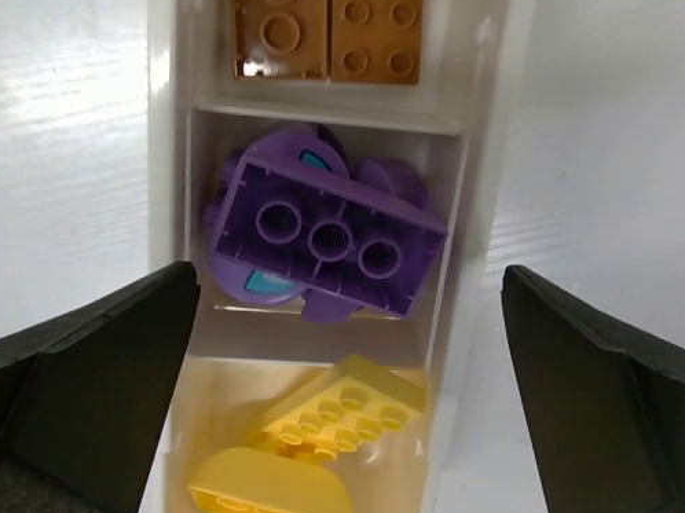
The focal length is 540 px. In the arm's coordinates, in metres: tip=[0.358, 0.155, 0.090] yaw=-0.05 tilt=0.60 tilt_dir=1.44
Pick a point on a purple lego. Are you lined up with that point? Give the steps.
Purple lego: pixel (329, 242)
Where the gripper would land if lowered vertically: (346, 261)
Error right in the image ~ -0.005 m
Error up in the image ~ 0.005 m
Image right, in the arm's axes = (cos(yaw), sin(yaw)) = (cos(-0.05), sin(-0.05)) = (0.999, -0.050)
Image up, in the arm's axes = (-sin(yaw), cos(yaw)) = (0.050, 0.999)
Move = error right * image right + error up * image up = -0.005 * (0.999, -0.050) + 0.005 * (0.050, 0.999) = (-0.005, 0.005) m
Goal = tip + move = (0.358, 0.155) + (-0.005, 0.005) = (0.353, 0.160) m
Distance to move = sqrt((-0.005)**2 + 0.005**2) = 0.007 m
Lined up (within 0.02 m)? 0.007 < 0.02, so yes
